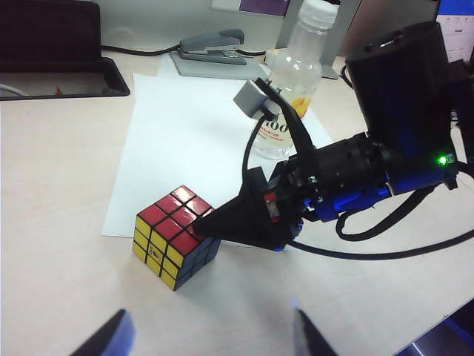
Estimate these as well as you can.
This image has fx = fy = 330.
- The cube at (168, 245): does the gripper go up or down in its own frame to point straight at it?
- Move the gripper down.
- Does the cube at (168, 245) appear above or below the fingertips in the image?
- The cube at (168, 245) appears above the fingertips in the image.
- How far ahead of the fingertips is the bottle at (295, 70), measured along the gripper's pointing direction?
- It's 35.1 centimetres.
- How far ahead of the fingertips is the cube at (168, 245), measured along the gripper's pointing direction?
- It's 15.0 centimetres.
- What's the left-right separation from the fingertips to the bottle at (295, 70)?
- Probably 6.8 centimetres right.
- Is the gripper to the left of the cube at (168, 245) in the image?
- No.
